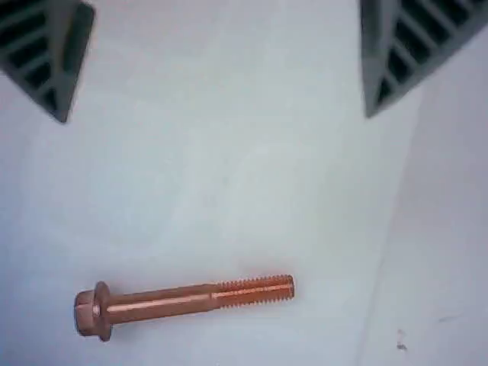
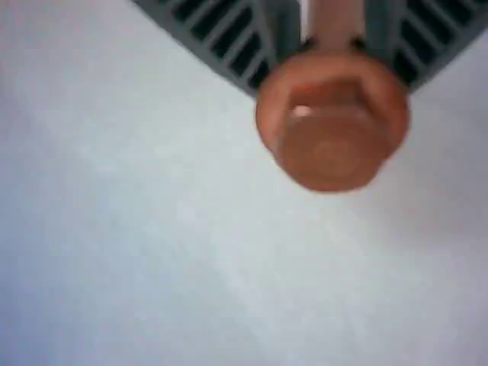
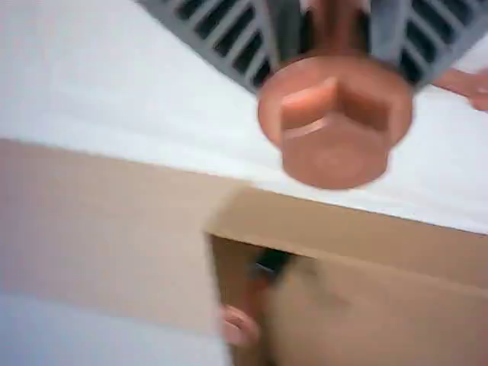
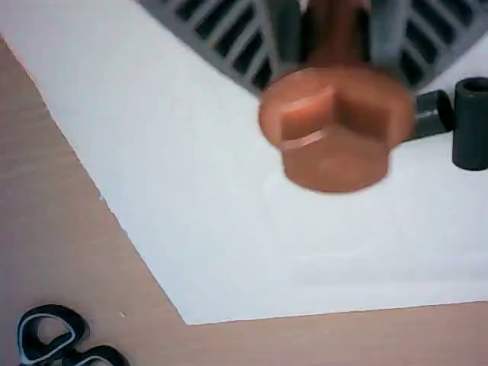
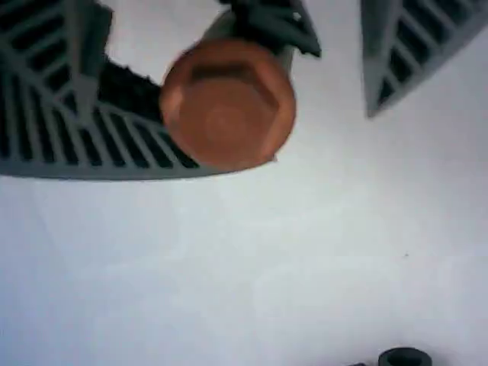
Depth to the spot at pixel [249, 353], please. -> about 21.6 cm
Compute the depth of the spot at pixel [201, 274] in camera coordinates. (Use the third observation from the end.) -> about 31.1 cm
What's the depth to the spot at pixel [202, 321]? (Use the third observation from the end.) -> about 28.8 cm
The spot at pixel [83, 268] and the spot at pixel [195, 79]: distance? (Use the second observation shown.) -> about 10.3 cm
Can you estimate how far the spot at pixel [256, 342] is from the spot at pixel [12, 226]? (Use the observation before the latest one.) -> about 20.2 cm
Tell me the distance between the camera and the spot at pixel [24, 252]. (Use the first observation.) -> about 26.9 cm
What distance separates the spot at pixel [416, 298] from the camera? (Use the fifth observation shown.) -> about 24.7 cm
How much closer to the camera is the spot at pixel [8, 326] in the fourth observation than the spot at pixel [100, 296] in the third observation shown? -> 4.8 cm
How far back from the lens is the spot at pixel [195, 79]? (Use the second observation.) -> about 12.3 cm
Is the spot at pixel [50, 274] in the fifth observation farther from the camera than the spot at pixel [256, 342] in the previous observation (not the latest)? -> nope
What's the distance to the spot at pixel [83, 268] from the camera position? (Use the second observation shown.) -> about 16.1 cm
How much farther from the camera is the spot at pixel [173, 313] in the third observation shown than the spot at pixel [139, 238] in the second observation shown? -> 13.0 cm
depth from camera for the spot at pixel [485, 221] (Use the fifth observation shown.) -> about 27.5 cm
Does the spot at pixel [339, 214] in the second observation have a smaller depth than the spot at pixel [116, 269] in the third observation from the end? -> yep
